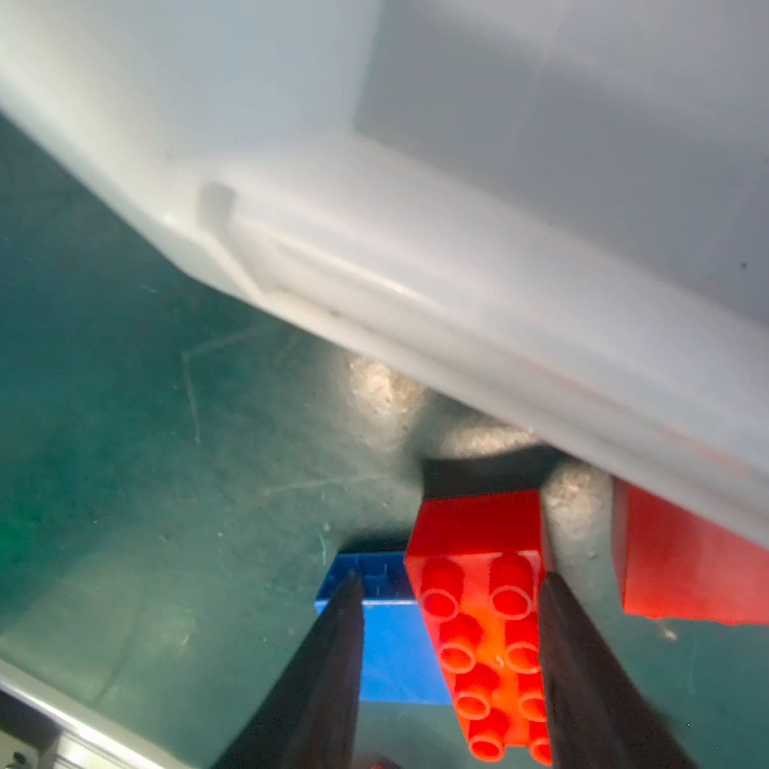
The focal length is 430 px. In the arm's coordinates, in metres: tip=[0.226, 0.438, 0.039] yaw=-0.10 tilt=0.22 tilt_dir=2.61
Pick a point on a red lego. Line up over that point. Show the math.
Red lego: pixel (489, 633)
Where the gripper would land: (435, 606)
Error right in the picture ≈ 0.012 m
Error up in the picture ≈ -0.009 m
Picture right, in the arm's axes = (cos(yaw), sin(yaw)) = (cos(-0.10), sin(-0.10)) = (0.995, -0.100)
Picture up, in the arm's axes = (-sin(yaw), cos(yaw)) = (0.100, 0.995)
Move = error right × picture right + error up × picture up = 0.012 × (0.995, -0.100) + (-0.009) × (0.100, 0.995) = (0.011, -0.010) m
Goal = tip + move = (0.226, 0.438) + (0.011, -0.010) = (0.237, 0.428) m
Distance to move = √(0.011² + (-0.010)²) = 0.015 m
Lined up already (within 0.02 m)? 0.015 < 0.02, so yes
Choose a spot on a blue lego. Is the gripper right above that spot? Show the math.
Blue lego: pixel (396, 646)
Where the gripper would land: (435, 606)
Error right in the picture ≈ -0.012 m
Error up in the picture ≈ -0.022 m
Picture right, in the arm's axes = (cos(yaw), sin(yaw)) = (cos(-0.10), sin(-0.10)) = (0.995, -0.100)
Picture up, in the arm's axes = (-sin(yaw), cos(yaw)) = (0.100, 0.995)
Move = error right × picture right + error up × picture up = -0.012 × (0.995, -0.100) + (-0.022) × (0.100, 0.995) = (-0.014, -0.021) m
Goal = tip + move = (0.226, 0.438) + (-0.014, -0.021) = (0.212, 0.417) m
Distance to move = √((-0.014)² + (-0.021)²) = 0.025 m
Lined up (within 0.02 m)? 0.025 ≥ 0.02, so no
